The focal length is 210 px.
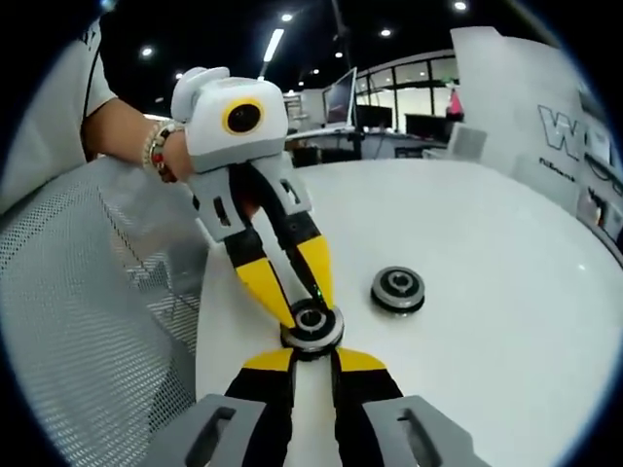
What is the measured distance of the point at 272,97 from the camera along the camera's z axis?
0.106 metres

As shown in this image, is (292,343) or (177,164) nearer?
(292,343)

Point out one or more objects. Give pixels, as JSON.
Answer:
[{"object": "grey mesh chair", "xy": [87, 321]}]

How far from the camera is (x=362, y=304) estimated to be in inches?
6.17

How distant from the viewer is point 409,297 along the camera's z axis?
133mm

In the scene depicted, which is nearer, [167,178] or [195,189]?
[195,189]

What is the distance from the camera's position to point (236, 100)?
0.094 meters

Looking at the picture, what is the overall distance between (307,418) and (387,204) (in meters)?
0.311

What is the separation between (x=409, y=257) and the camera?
20.0 centimetres

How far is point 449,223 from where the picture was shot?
255 millimetres

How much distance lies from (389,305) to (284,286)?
0.092 meters

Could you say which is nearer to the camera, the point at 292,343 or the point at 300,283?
the point at 292,343

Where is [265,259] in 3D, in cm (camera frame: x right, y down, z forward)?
(-2.9, 0.6, 12.0)

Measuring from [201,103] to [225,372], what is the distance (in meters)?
0.172

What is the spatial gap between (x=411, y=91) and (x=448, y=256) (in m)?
4.214

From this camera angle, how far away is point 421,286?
14.0cm

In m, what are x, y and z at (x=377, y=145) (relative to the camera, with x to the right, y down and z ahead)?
(0.682, -1.114, 1.942)

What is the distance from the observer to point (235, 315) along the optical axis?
0.509ft
